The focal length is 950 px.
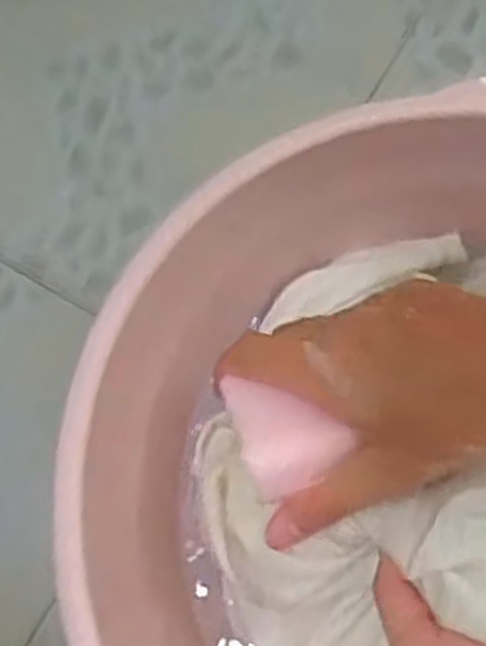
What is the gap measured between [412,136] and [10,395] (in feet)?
0.850

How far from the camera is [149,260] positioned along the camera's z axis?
0.381m

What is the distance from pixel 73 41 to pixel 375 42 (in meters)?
0.186

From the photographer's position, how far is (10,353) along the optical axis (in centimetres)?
52.7

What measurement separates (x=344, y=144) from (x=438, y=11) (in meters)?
0.206

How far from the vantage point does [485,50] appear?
54.3 cm

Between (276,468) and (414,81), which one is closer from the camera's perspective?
(276,468)

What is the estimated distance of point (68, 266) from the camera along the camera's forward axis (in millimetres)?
535

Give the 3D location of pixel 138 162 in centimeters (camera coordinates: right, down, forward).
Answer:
(-6.0, -9.4, 54.8)

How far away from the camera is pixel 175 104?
552 millimetres

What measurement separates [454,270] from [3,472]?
25.3 centimetres

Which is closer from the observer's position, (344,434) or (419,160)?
(344,434)

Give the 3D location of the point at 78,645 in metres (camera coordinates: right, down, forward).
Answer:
(-0.056, 0.111, 0.352)

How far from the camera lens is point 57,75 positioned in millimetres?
573

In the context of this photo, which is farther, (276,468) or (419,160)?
(419,160)

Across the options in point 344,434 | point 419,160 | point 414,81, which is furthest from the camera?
point 414,81

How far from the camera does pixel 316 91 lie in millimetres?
555

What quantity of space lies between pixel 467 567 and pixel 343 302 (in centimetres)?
14.9

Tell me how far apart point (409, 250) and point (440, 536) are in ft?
0.528

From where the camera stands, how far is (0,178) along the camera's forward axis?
552 millimetres

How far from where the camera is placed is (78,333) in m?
0.524

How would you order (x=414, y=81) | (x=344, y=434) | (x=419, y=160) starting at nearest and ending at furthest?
(x=344, y=434) < (x=419, y=160) < (x=414, y=81)

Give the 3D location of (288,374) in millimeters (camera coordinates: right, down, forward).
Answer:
(18, 19, 377)
